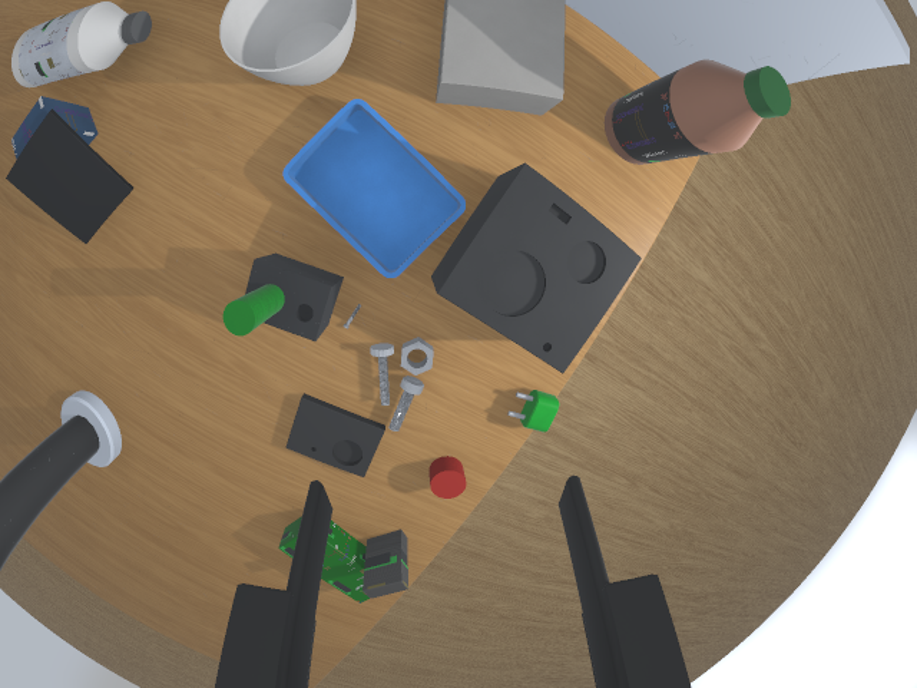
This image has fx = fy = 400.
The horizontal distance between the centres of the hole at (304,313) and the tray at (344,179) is 10.0 centimetres.
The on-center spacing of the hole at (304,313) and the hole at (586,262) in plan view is 19.3 centimetres.
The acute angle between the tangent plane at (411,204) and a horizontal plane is 0 degrees.
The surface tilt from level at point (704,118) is 60 degrees.
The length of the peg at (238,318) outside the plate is 5.8 centimetres.
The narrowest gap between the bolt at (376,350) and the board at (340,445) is 2.3 centimetres.
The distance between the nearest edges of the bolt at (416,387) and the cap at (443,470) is 5.1 centimetres.
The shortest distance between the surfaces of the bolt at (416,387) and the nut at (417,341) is 0.6 centimetres.
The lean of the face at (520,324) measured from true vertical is 89 degrees.
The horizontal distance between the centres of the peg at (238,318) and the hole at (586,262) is 21.6 centimetres.
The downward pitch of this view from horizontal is 71 degrees.
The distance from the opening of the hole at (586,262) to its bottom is 0.4 centimetres.
